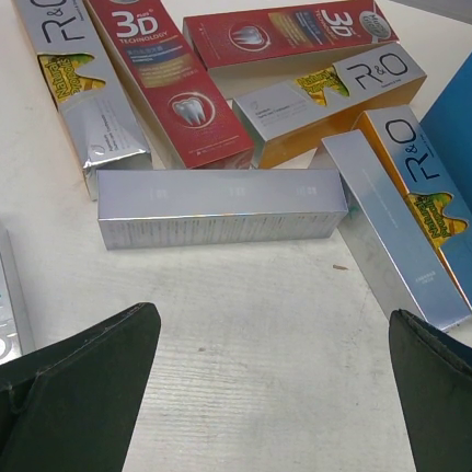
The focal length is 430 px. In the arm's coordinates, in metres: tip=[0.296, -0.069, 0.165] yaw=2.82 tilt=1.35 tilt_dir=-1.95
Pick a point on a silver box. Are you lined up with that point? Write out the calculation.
Silver box: at (221, 209)
Going straight down, the gripper lands at: (224, 392)
Error right in the picture ≈ -0.015 m
Error up in the picture ≈ 0.109 m
Picture right, in the arm's axes = (cos(yaw), sin(yaw)) = (cos(2.82), sin(2.82)) = (-0.949, 0.316)
Picture up, in the arm's axes = (-sin(yaw), cos(yaw)) = (-0.316, -0.949)
Move = error right * picture right + error up * picture up = -0.015 * (-0.949, 0.316) + 0.109 * (-0.316, -0.949) = (-0.020, -0.108) m
Goal = tip + move = (0.296, -0.069) + (-0.020, -0.108) = (0.276, -0.177) m
Length of the move = sqrt((-0.020)^2 + (-0.108)^2) = 0.110 m
Lined up (within 0.02 m)? 0.110 >= 0.02, so no
